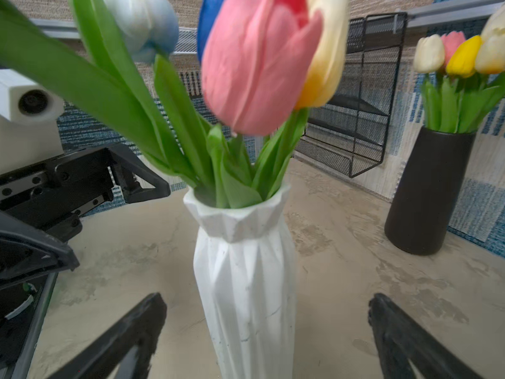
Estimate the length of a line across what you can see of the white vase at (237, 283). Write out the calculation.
Real size ~ 6.9 cm
Edge pixels: (198, 287), (295, 278)
Apparent size = sqrt((295 - 198)**2 + (287 - 278)**2) = 97 px
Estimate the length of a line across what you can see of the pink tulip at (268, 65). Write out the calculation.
Real size ~ 3.3 cm
Edge pixels: (206, 43), (305, 78)
Apparent size = sqrt((305 - 206)**2 + (78 - 43)**2) = 105 px
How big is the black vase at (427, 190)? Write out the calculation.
Real size ~ 20.8 cm
Edge pixels: (408, 252), (446, 133)
Apparent size = sqrt((446 - 408)**2 + (252 - 133)**2) = 125 px
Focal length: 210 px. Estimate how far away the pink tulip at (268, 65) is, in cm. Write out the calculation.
Depth = focal length * real size / apparent size = 210 * 3.3 / 105 = 6.6 cm
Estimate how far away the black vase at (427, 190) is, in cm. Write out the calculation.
Depth = focal length * real size / apparent size = 210 * 20.8 / 125 = 34.9 cm
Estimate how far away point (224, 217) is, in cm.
11.9
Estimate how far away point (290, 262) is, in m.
0.150
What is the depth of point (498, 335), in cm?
28.1
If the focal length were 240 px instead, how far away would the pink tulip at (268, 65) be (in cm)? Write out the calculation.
Depth = focal length * real size / apparent size = 240 * 3.3 / 105 = 7.5 cm
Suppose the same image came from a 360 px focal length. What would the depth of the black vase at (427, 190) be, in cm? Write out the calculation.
Depth = focal length * real size / apparent size = 360 * 20.8 / 125 = 59.9 cm
